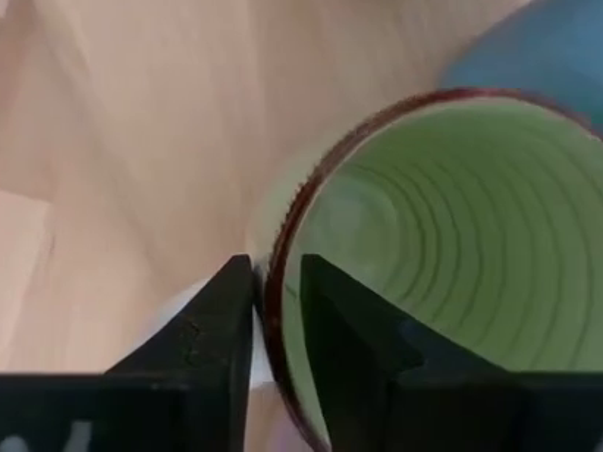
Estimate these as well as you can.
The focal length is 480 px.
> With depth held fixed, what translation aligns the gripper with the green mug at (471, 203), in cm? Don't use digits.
Right six centimetres; up zero centimetres
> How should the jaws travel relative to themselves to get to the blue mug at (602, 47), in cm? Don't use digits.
Right eight centimetres; up five centimetres; forward two centimetres
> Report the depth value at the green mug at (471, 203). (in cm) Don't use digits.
Fourteen centimetres
